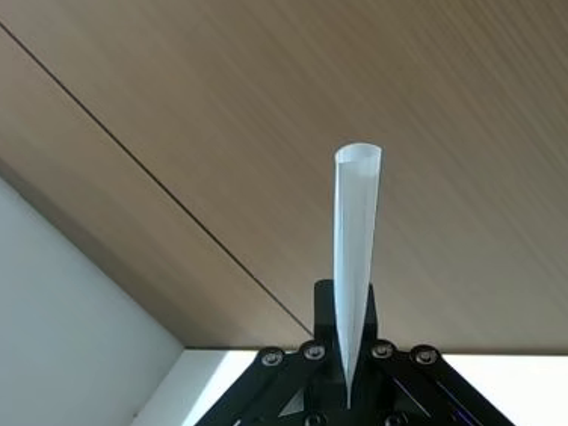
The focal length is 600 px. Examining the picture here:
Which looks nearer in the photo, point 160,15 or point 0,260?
point 160,15

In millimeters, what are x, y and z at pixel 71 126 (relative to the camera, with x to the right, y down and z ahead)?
(-218, -90, 610)

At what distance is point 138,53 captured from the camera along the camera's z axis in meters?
0.455

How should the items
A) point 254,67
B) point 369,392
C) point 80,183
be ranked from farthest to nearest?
point 80,183 > point 254,67 > point 369,392

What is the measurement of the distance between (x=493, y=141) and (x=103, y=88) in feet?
1.128

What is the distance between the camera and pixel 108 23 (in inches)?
17.58

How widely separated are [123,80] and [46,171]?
0.301 metres

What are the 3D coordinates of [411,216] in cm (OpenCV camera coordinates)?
(9.2, 0.2, 42.6)

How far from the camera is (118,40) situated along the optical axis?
0.455 m

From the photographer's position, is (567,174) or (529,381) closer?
(567,174)

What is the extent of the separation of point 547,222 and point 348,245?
0.262 metres

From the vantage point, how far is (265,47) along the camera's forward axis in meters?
0.375

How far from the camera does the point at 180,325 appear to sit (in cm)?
90.8

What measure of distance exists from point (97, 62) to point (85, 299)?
49.5cm

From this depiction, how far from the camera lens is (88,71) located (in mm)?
513

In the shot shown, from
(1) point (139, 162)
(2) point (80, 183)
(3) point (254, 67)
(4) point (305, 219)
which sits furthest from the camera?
(2) point (80, 183)

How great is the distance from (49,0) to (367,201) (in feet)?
1.377

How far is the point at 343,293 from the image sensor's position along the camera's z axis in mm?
146

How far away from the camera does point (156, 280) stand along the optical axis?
815mm

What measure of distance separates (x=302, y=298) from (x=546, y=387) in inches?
9.99

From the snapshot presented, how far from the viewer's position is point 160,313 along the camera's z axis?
3.020 feet

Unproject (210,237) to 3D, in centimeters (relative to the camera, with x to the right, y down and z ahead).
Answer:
(-7.6, 2.5, 62.9)

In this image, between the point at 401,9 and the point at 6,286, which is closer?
the point at 401,9
